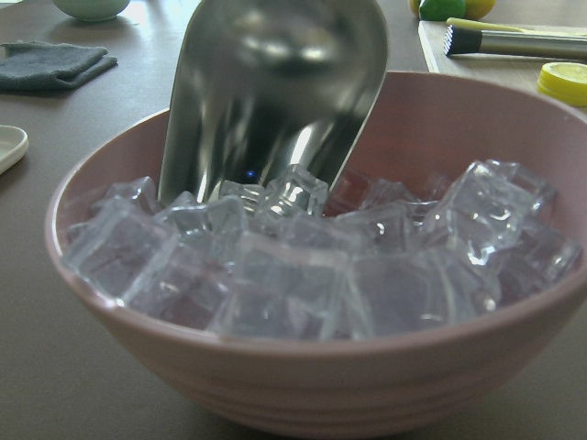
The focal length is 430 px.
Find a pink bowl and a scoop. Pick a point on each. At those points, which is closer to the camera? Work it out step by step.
Pink bowl: pixel (433, 123), depth ≈ 22.7 cm
Scoop: pixel (278, 82), depth ≈ 20.0 cm
Compare the depths: 20.0 < 22.7
Closer to the camera: scoop
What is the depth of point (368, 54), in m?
0.196
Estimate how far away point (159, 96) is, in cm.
44.5
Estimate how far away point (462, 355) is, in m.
0.102
